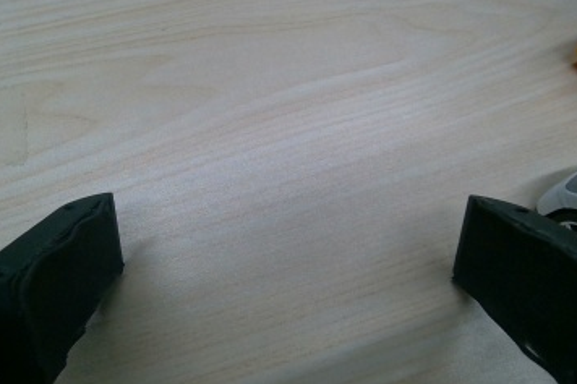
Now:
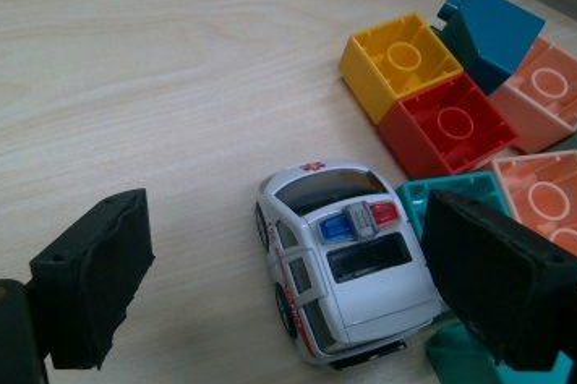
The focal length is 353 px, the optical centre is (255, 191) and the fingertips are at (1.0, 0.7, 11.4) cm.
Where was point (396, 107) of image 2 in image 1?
out of view
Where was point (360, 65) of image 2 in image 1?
out of view
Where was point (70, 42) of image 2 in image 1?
[249, 41]
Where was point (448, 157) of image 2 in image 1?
out of view
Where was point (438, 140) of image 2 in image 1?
out of view
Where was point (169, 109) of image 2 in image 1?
[385, 106]
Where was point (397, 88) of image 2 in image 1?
out of view
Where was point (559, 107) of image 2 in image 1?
out of view
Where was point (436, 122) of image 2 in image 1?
out of view
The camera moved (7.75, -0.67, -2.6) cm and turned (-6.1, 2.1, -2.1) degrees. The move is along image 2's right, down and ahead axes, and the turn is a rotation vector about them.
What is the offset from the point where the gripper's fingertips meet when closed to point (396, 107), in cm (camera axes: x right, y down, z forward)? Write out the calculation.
Match in image 1: out of view, so can't triangulate
Depth ≈ 12.6 cm
Right of the camera = (x - centre x) * depth / focal length = (396 - 255) * 12.6 / 353 = 5.0 cm
Down from the camera = (y - centre y) * depth / focal length = (107 - 191) * 12.6 / 353 = -3.0 cm
From the fingertips = (right, down, depth) - fingertips = (5.0, -3.0, 12.6) - (1.0, 0.7, 11.4) = (4.0, -3.7, 1.2) cm
Between the fingers? no
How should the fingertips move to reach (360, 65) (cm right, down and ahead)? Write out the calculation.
Match in image 1: out of view, so can't triangulate
Depth ≈ 13.5 cm
Right of the camera = (x - centre x) * depth / focal length = (360 - 255) * 13.5 / 353 = 4.0 cm
Down from the camera = (y - centre y) * depth / focal length = (65 - 191) * 13.5 / 353 = -4.8 cm
From the fingertips = (right, down, depth) - fingertips = (4.0, -4.8, 13.5) - (1.0, 0.7, 11.4) = (3.0, -5.5, 2.1) cm
Between the fingers? no
